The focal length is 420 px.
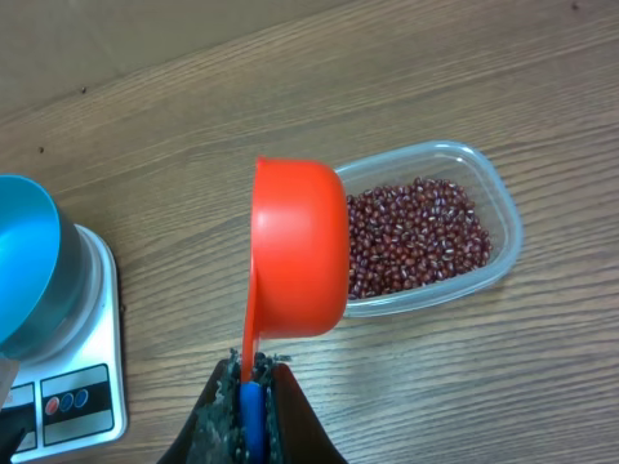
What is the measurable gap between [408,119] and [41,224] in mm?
378

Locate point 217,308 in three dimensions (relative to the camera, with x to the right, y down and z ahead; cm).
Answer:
(-8.6, 7.1, 38.1)

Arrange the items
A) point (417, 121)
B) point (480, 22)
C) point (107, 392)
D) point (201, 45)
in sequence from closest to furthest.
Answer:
1. point (107, 392)
2. point (417, 121)
3. point (480, 22)
4. point (201, 45)

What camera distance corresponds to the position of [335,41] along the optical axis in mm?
495

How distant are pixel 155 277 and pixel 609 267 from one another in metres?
0.390

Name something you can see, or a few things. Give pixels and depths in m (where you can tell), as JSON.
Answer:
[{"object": "orange scoop", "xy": [301, 251], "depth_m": 0.091}, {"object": "dark red beans", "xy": [423, 239], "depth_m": 0.333}, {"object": "clear tub", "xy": [503, 219]}]

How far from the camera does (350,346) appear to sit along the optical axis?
0.353 m

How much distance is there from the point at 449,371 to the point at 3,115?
2.042 ft

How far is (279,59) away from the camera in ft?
1.630

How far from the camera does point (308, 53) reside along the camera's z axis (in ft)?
1.619

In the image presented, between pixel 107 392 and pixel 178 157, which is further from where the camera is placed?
pixel 178 157

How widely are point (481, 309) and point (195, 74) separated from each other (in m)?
0.412

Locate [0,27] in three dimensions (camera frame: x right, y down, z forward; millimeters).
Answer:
(-346, -230, 431)

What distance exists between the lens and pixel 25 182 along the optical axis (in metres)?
0.341

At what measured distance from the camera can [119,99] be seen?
0.510 meters

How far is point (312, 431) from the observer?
63mm

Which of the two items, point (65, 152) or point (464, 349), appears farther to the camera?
point (65, 152)

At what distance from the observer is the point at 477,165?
12.80 inches
